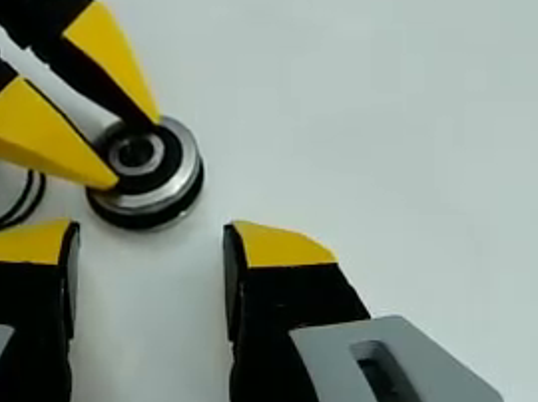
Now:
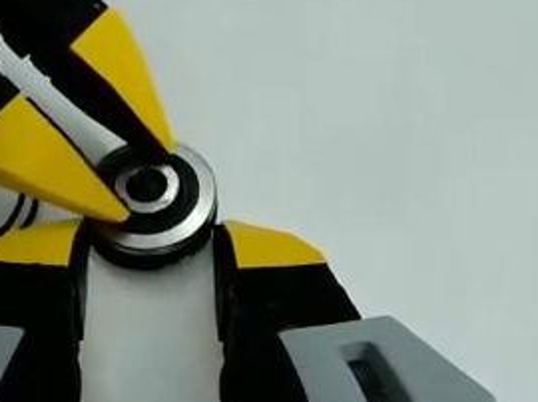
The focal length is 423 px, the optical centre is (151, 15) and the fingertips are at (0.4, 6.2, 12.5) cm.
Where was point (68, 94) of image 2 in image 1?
[65, 77]
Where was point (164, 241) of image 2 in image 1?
[152, 200]
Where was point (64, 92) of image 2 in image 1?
[61, 76]
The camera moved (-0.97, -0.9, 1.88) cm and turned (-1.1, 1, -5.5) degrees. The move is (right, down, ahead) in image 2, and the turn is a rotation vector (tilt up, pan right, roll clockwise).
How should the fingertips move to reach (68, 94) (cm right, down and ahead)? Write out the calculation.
In image 1: (65, 77)
Lens distortion: small
With the camera's turn undone = (65, 77) rotated by (1.1, -1, 5.5) degrees = (52, 60)
Parallax in y = 60 - 94 = -34 px
Pixels from centre = 60 - 15 = 45 px
Depth = (focal length × move down - pixels from centre × move ahead) / parallax = (423 × (-0.9) - 45 × 1.88) / (-34) = (-380.7 - 84.6) / (-34) = -465.3 / (-34) = 13.7 cm
Right of the camera = (x - centre x) × depth / focal length = (68 - 151) × 13.7 / 423 = -2.7 cm
Down from the camera = (y - centre y) × depth / focal length = (94 - 15) × 13.7 / 423 = 2.6 cm
Offset = (right, down, depth) - fingertips = (-2.7, 2.6, 13.7) - (0.4, 6.2, 12.5) = (-3.1, -3.6, 1.2) cm
Between the fingers? no
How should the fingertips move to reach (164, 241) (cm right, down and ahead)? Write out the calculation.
In image 1: (152, 200)
Lens distortion: too large to triangulate
Depth by eye ≈ 10.7 cm
Right of the camera ≈ 0.4 cm
Down from the camera ≈ 6.4 cm
Offset = (right, down, depth) - fingertips = (0.4, 6.4, 10.7) - (0.4, 6.2, 12.5) = (0.0, 0.2, -1.8) cm
Between the fingers? yes
